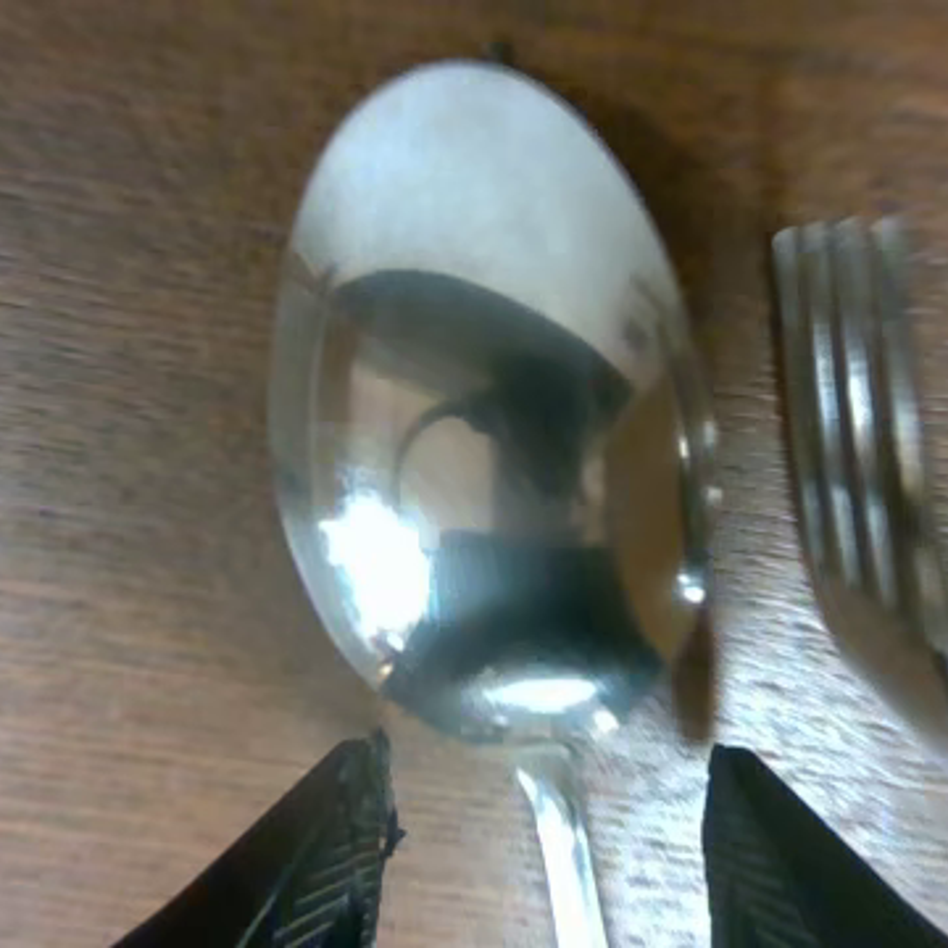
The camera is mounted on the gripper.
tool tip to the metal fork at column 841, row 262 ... 64 millimetres
